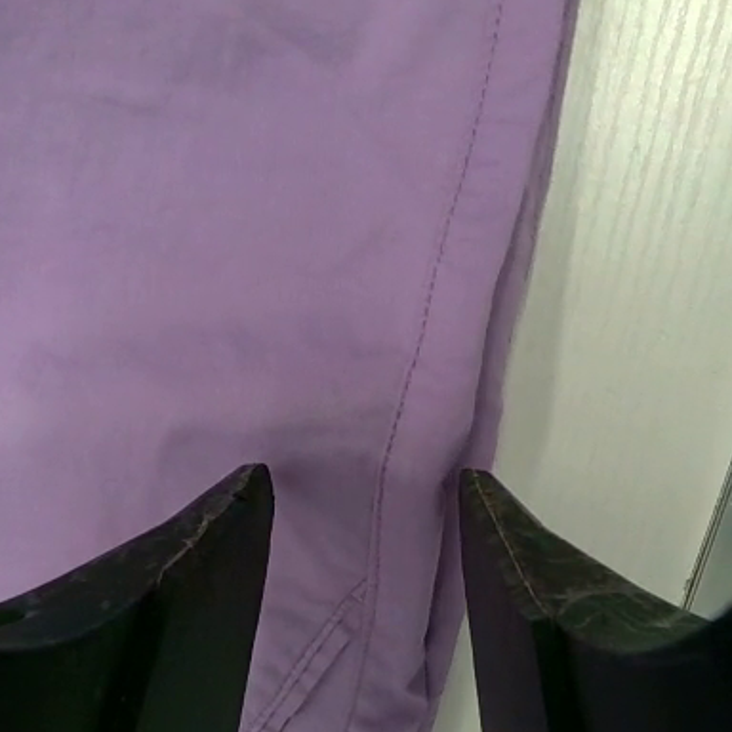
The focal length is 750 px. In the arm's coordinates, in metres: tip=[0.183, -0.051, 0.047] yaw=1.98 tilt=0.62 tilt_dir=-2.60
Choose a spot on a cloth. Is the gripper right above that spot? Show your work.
Cloth: at (178, 225)
Spot straight below the gripper: (375, 452)
Gap right in the picture ≈ -0.044 m
Gap up in the picture ≈ 0.050 m
Picture right, in the arm's axes = (cos(yaw), sin(yaw)) = (cos(1.98), sin(1.98)) = (-0.398, 0.917)
Picture up, in the arm's axes = (-sin(yaw), cos(yaw)) = (-0.917, -0.398)
Move = gap right · picture right + gap up · picture up = -0.044 · (-0.398, 0.917) + 0.050 · (-0.917, -0.398) = (-0.028, -0.060) m
Target = tip + move = (0.183, -0.051) + (-0.028, -0.060) = (0.155, -0.111) m
Distance to move = √((-0.028)² + (-0.060)²) = 0.066 m
Lined up (within 0.02 m)? 0.066 ≥ 0.02, so no
